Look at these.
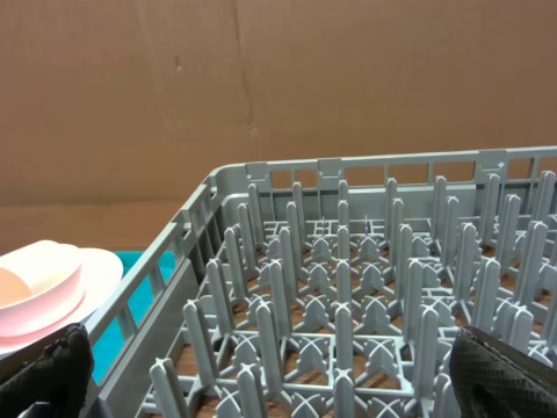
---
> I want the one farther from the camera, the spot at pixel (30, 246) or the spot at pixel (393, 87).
The spot at pixel (393, 87)
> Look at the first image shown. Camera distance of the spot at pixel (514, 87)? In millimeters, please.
511 millimeters
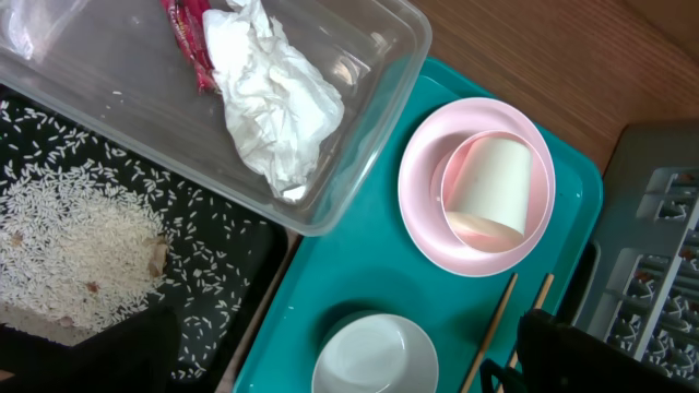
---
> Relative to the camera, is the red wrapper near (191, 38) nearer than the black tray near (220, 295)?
Yep
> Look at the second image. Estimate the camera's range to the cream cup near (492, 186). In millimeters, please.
316 millimeters
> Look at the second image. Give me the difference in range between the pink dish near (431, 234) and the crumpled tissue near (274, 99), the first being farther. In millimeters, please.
70 millimeters
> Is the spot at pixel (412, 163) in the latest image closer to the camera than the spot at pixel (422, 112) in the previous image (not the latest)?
Yep
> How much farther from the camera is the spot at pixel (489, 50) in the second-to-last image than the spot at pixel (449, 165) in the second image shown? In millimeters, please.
145 millimeters
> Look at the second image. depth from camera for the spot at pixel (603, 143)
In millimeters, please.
436 millimeters
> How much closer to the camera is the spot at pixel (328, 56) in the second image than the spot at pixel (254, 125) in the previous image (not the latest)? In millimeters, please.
252 millimeters
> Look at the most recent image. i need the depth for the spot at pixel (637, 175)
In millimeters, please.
404 millimeters
